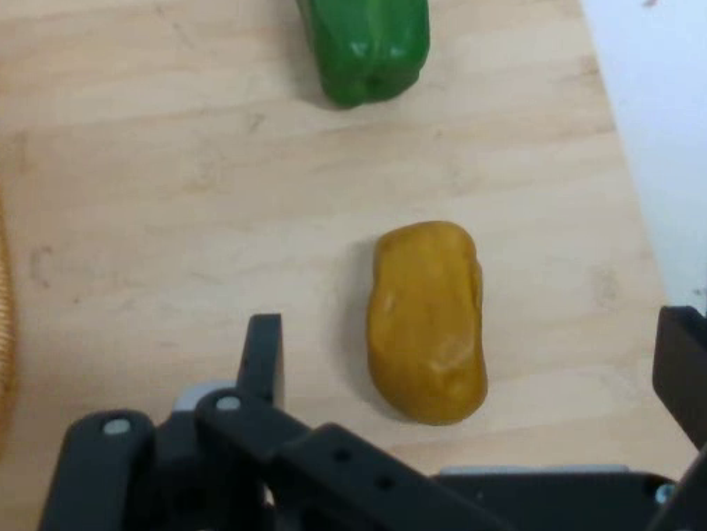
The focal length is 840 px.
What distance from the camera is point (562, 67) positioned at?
472mm

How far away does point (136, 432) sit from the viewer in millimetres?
128

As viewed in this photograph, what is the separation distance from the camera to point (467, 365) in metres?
0.367

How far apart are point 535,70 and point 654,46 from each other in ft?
0.247

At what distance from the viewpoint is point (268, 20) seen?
0.478 m

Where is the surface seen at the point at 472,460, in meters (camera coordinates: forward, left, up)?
(0.399, -0.055, -0.091)

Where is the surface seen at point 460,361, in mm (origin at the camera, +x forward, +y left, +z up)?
(366, -46, -41)

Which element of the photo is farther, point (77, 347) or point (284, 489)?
point (77, 347)

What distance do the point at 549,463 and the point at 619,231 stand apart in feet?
0.410

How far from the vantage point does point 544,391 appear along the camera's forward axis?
0.410 metres

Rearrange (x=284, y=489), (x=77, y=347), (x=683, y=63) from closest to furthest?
(x=284, y=489) → (x=77, y=347) → (x=683, y=63)

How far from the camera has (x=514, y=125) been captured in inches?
18.07

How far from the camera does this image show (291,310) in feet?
1.378

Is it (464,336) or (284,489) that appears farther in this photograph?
(464,336)

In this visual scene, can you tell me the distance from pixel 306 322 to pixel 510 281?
0.343 feet

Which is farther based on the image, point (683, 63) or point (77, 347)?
point (683, 63)

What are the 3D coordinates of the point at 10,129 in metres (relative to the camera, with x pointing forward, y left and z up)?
(0.452, 0.185, 0.074)

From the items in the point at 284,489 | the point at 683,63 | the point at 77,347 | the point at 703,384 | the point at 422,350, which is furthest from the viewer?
the point at 683,63

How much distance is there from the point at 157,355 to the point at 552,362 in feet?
0.630

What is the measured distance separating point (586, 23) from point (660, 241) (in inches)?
5.22

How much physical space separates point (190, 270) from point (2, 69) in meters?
0.163

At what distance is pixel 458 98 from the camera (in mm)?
464

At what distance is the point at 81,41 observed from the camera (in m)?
0.471
